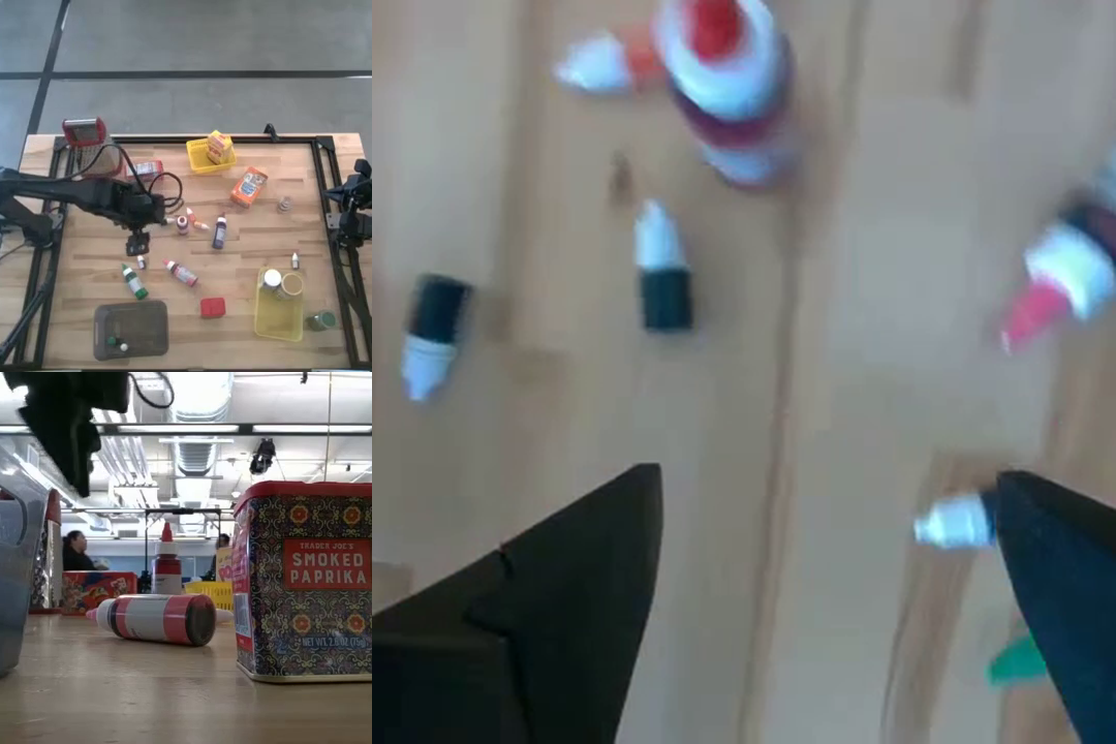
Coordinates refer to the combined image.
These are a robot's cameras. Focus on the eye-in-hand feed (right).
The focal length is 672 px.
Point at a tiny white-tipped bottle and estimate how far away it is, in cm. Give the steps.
Position in the image: (951, 525)
Edge pixels: (954, 496), (954, 548)
Apparent size = 548 − 496 = 52 px
True size ≈ 1.9 cm
Depth = focal length × true size ÷ apparent size = 672 × 1.9 ÷ 52 = 24.6 cm
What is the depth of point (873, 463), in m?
0.257
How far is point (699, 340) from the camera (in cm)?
25.9
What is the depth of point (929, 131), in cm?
24.8
